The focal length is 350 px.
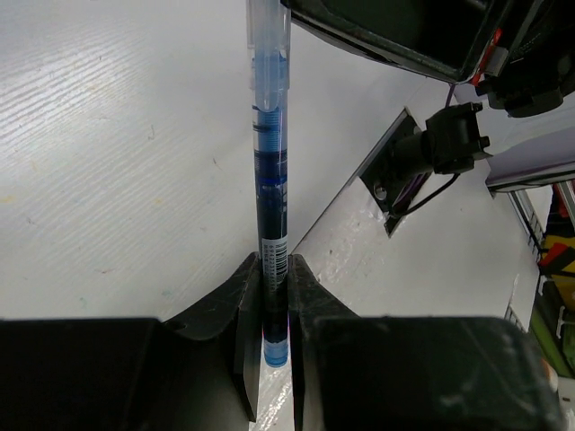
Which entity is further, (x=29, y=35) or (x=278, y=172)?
(x=29, y=35)

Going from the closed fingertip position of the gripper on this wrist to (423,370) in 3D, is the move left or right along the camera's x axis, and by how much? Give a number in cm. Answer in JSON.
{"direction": "right", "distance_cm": 1.8}

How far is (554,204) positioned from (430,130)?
0.998m

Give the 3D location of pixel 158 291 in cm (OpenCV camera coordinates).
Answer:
(-11.8, 6.4, 31.4)

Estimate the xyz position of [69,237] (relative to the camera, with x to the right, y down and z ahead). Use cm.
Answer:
(-17.5, 1.4, 27.7)

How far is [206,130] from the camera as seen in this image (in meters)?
0.368

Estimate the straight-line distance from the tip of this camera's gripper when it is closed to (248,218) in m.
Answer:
0.240

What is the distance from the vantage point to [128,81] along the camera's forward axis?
0.323 meters

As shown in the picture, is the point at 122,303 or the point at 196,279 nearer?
the point at 122,303

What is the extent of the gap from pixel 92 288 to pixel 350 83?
1.463ft

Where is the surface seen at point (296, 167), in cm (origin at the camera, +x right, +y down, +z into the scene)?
(0.8, -6.6, 44.0)

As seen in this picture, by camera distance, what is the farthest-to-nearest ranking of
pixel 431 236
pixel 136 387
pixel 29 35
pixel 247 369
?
pixel 431 236
pixel 29 35
pixel 247 369
pixel 136 387

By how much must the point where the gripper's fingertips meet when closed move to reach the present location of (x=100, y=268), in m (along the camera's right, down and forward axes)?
(-0.151, 0.024, 0.138)

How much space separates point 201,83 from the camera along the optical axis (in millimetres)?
372

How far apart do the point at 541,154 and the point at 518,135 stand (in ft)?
1.270

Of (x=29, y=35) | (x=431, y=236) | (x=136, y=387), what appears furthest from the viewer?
(x=431, y=236)

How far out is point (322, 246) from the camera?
17.69 inches

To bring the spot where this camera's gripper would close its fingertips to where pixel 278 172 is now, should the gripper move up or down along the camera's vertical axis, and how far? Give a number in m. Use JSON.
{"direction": "up", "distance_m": 0.031}

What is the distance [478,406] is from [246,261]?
0.107 meters

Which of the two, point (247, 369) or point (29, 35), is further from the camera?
point (29, 35)

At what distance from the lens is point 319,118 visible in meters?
0.481

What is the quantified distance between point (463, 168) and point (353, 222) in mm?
160

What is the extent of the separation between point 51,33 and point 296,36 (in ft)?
0.965

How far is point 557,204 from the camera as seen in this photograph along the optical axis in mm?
1183

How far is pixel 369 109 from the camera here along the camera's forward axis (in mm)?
557

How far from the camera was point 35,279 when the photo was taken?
259 mm

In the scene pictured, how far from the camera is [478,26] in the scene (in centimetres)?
12.3
